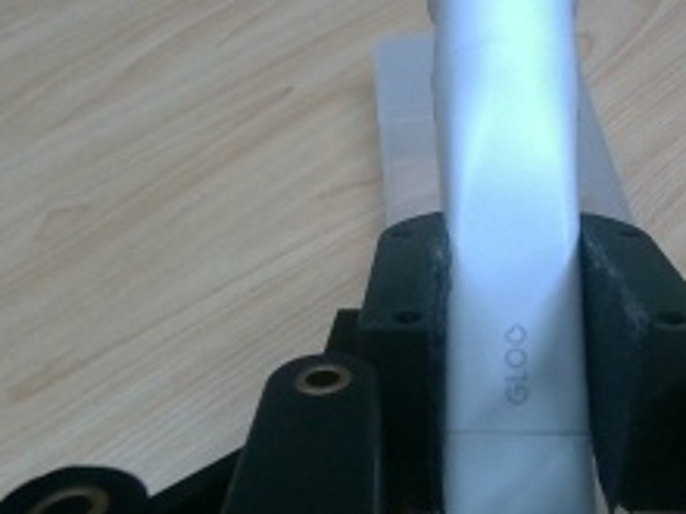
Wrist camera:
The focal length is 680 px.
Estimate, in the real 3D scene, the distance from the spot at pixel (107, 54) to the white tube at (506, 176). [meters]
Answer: 0.259 m
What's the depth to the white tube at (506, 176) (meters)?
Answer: 0.102 m
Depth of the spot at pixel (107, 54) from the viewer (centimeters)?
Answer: 31.4 cm
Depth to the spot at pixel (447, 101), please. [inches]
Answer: 4.4 in
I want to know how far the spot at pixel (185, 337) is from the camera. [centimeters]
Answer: 22.5 cm
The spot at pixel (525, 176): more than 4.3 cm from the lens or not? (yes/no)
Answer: yes
